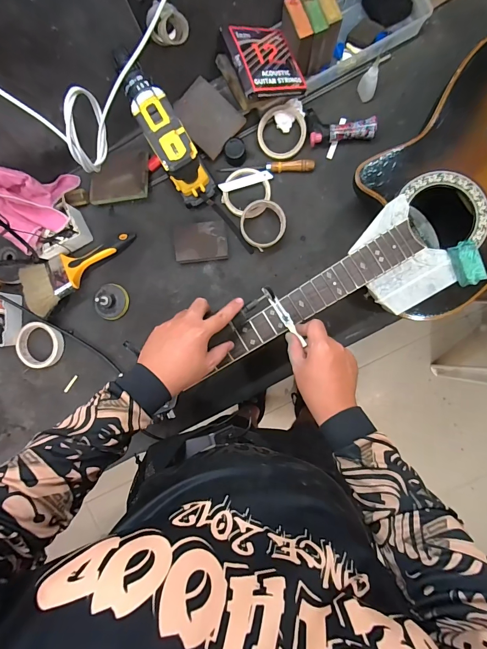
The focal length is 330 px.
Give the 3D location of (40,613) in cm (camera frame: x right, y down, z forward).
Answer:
(-12.1, 17.2, 19.8)

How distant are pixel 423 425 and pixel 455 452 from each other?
158mm

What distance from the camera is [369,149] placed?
0.638 meters

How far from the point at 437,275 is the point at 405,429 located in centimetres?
104.2

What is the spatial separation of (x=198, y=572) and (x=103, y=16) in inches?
25.68

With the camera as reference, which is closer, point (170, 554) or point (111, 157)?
point (170, 554)

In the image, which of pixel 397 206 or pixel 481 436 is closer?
pixel 397 206

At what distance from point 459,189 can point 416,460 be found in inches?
46.63

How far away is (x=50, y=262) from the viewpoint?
664 millimetres

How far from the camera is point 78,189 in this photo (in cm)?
68.6

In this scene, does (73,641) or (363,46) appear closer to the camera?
(73,641)

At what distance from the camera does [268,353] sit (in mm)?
642

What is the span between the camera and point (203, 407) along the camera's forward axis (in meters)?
0.677

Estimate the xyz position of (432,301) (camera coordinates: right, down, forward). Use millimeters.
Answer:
(306, -37, 538)

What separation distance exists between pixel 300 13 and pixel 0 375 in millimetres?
890

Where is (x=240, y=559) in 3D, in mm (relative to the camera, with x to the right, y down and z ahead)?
(-2, 182, 257)

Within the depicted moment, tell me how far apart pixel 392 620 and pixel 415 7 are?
0.907m

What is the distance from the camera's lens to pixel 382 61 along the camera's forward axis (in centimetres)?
63.9

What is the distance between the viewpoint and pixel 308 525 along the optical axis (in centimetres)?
31.0

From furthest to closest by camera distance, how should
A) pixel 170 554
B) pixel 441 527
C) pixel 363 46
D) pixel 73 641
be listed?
pixel 363 46, pixel 441 527, pixel 170 554, pixel 73 641

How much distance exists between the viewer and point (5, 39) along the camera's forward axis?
0.418m

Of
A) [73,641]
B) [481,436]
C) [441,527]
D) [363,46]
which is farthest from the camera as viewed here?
[481,436]

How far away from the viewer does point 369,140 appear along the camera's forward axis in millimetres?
626
